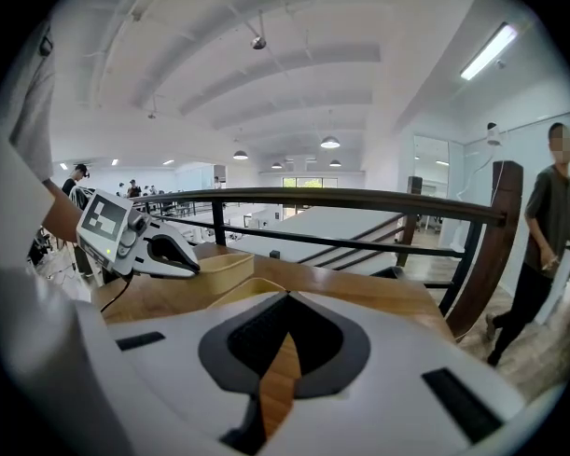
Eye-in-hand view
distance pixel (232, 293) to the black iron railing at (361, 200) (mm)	539
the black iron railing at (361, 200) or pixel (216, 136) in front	black iron railing at (361, 200)
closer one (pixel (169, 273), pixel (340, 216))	pixel (169, 273)
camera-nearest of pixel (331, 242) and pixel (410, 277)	pixel (331, 242)
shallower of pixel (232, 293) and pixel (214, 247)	pixel (232, 293)
